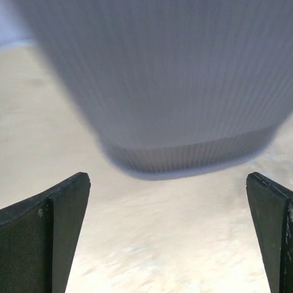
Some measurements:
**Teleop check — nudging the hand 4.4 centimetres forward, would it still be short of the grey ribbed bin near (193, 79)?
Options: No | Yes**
Yes

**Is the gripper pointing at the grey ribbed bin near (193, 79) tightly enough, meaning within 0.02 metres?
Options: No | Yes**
No

